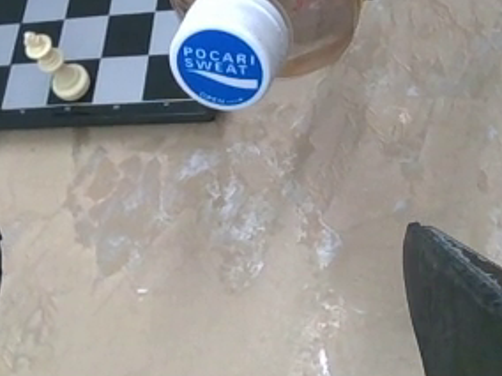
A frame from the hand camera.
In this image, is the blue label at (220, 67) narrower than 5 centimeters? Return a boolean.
true

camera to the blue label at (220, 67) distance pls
19 centimeters

